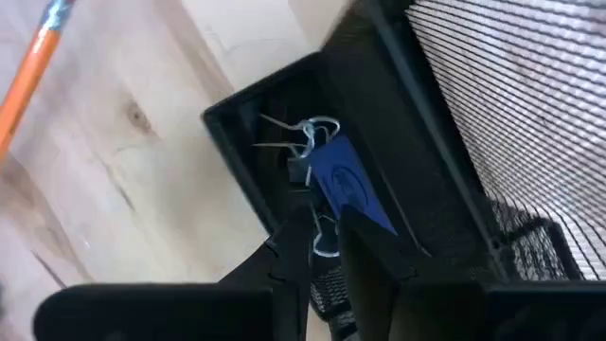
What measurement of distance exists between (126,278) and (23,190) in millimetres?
71

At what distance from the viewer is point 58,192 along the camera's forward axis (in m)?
0.16

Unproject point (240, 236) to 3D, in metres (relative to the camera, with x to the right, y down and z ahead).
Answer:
(-0.036, 0.038, 0.178)

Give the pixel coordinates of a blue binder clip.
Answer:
(343,180)

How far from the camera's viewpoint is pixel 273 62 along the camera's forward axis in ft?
0.54

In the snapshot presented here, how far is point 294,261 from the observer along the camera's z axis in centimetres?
6.6

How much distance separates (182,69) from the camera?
15.9 centimetres

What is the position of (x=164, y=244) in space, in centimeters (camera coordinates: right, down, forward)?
(-7.9, 4.2, 17.5)

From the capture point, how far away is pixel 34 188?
6.36 inches

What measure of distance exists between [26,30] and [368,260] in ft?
0.63

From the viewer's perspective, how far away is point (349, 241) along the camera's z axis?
0.09 meters

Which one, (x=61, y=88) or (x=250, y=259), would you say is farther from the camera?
(x=61, y=88)

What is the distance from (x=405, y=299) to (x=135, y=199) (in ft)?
0.52

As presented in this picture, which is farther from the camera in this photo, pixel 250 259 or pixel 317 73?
pixel 317 73

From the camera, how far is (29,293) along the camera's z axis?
0.17m

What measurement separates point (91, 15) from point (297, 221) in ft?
0.50

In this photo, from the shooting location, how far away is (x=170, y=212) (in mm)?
173
